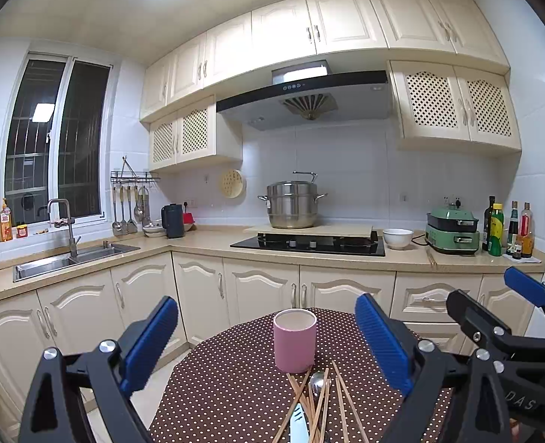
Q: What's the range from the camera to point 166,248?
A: I'd say 49.4 inches.
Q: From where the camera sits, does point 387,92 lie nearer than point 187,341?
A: yes
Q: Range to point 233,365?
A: Close to 15.7 inches.
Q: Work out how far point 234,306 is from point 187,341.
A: Approximately 23.5 inches.
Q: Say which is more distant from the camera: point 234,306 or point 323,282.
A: point 234,306
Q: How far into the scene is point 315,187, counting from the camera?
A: About 47.6 inches.
